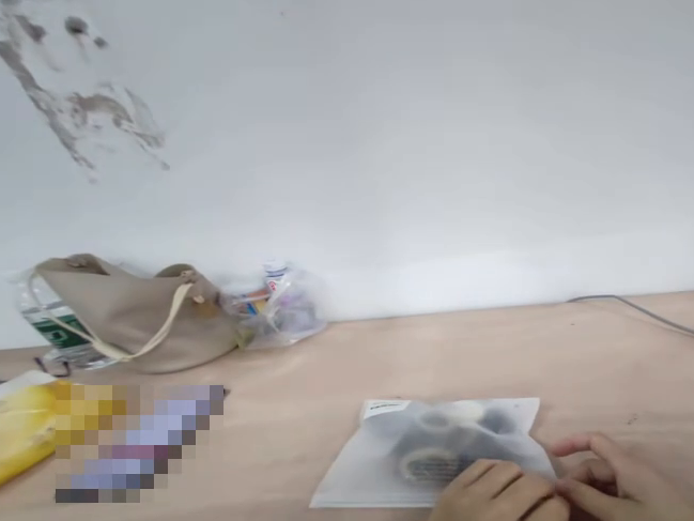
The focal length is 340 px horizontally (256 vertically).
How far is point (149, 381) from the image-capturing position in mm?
564

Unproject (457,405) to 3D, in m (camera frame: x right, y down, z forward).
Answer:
(0.103, 0.190, 0.297)

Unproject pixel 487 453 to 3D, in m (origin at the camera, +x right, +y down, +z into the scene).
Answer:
(0.107, 0.210, 0.230)

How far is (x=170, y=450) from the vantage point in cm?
37.1

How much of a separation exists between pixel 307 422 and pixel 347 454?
0.348 feet

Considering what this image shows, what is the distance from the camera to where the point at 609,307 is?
0.461 m

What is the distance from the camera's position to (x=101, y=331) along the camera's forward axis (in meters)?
0.578

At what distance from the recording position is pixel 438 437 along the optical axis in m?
0.258

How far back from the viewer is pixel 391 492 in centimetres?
23.7

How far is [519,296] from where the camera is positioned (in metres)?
0.565

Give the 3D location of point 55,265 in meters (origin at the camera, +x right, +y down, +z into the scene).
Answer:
(-0.397, 0.022, 0.657)

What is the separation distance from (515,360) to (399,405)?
174 mm

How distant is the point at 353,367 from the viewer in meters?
0.472

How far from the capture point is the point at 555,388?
309 millimetres

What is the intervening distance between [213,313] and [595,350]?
567 millimetres
